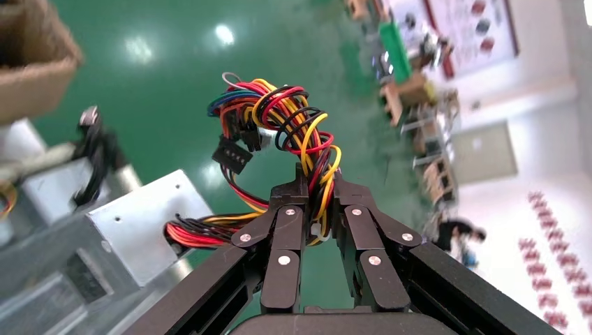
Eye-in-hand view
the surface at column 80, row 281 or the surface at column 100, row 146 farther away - the surface at column 80, row 281
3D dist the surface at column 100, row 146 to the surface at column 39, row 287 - 25.1 centimetres
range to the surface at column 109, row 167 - 46.2 centimetres
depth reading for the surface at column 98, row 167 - 41.9 centimetres
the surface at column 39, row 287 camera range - 47.2 centimetres
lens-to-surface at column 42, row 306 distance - 47.1 centimetres
